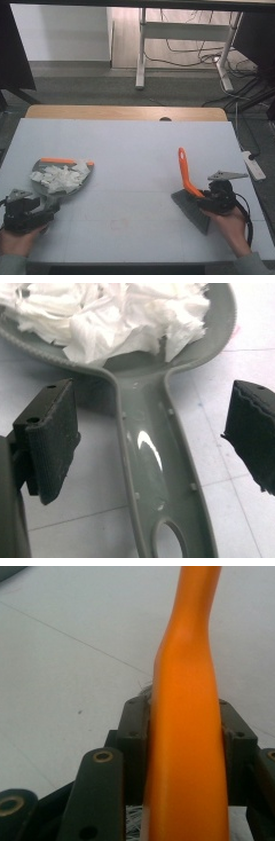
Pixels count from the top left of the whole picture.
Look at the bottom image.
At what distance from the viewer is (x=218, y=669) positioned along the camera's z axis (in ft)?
0.521

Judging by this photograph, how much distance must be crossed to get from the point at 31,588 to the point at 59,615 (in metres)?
0.073

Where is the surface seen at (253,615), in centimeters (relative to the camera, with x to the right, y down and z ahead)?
(8.2, -6.2, 17.0)

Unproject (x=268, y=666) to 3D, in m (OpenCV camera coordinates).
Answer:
(0.081, -0.023, 0.149)

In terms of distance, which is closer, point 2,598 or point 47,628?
point 47,628

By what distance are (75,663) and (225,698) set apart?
4.70 inches

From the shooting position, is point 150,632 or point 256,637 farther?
point 150,632

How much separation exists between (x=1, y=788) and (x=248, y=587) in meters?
0.225

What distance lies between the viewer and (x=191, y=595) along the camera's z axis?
0.104 meters

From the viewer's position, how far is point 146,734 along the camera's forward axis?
80mm

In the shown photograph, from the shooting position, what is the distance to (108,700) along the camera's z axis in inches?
6.86

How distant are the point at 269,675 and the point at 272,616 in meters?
0.049

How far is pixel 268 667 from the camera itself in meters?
0.148

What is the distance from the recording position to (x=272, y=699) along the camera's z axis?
0.138m

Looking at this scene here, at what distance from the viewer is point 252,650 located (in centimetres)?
15.7

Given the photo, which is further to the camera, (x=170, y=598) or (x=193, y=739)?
(x=170, y=598)

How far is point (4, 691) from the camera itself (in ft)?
0.693

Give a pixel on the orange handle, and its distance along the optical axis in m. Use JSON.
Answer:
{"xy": [186, 708], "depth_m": 0.084}
